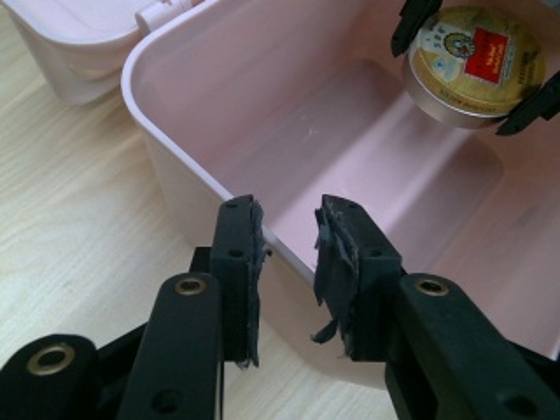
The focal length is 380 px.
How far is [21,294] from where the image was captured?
0.20 m

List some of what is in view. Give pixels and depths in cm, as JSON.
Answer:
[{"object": "tin", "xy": [476, 58], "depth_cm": 21.1}]

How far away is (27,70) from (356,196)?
0.25 metres

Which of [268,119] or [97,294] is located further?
[268,119]

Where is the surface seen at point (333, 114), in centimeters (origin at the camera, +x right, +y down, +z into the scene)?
(3.8, -7.0, 28.1)

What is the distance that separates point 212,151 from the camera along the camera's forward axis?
0.777ft

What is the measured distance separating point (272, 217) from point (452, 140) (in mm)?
149

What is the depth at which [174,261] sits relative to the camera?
0.741 ft

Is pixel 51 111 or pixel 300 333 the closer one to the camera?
pixel 300 333

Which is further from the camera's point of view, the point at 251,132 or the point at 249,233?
the point at 251,132

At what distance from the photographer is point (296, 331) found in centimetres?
18.1

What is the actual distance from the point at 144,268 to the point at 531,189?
0.858 feet

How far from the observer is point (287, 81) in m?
0.25

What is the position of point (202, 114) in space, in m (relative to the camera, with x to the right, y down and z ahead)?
(-0.042, -0.051, 0.199)

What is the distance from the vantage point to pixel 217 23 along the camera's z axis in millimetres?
163

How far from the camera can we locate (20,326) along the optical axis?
0.20 metres

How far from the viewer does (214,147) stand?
0.24 metres

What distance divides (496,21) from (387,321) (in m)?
0.22
